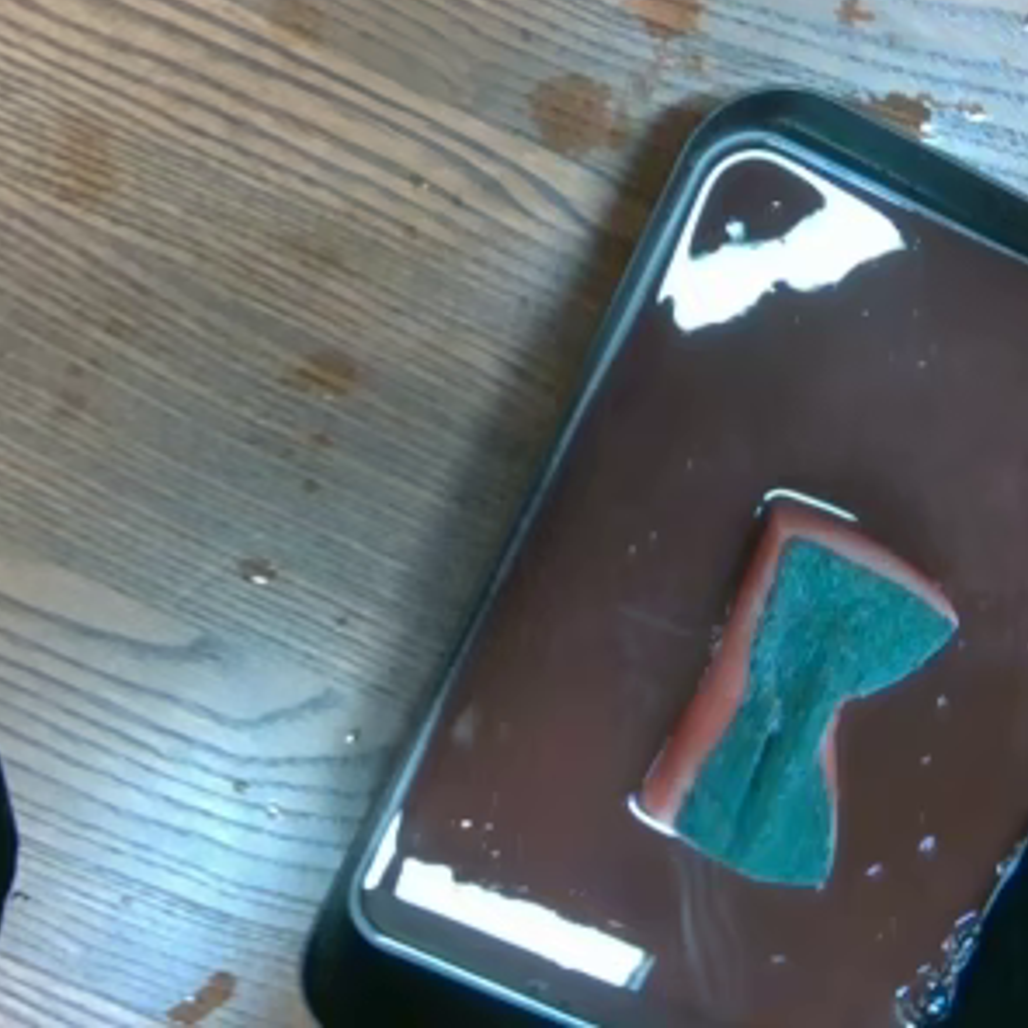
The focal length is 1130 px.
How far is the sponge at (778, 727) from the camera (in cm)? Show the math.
Real size ≈ 9.4 cm
Endpoints: (711, 857), (874, 543)
Size in the image = √((874 - 711)² + (857 - 543)²) = 354 px
Depth = focal length × real size / size in the image = 1130 × 9.4 / 354 = 30.0 cm
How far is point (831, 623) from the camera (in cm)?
29.0
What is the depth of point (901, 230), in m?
0.299
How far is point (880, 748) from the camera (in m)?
0.322
